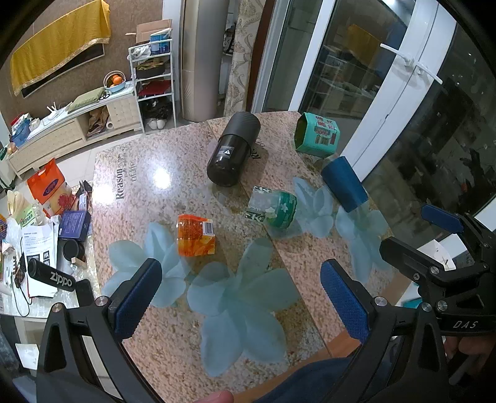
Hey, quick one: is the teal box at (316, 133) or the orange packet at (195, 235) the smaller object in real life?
orange packet
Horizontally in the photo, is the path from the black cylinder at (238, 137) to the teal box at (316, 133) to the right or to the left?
right
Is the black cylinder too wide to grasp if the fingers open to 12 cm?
no
